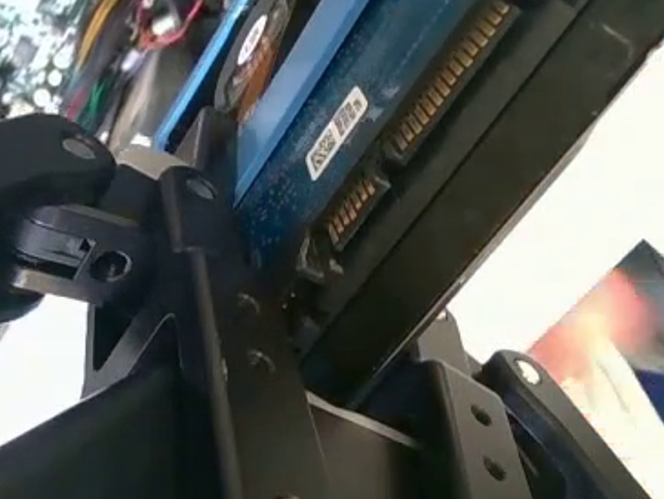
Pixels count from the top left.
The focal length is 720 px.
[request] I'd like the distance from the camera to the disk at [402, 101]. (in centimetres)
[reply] About 10 cm.
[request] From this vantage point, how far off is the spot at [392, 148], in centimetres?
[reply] About 10 cm.
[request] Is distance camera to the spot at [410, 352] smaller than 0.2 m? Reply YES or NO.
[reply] YES.
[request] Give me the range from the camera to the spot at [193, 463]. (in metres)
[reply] About 0.07 m.
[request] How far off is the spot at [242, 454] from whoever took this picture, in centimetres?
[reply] About 7 cm.
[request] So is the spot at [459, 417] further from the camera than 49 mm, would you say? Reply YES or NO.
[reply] YES.
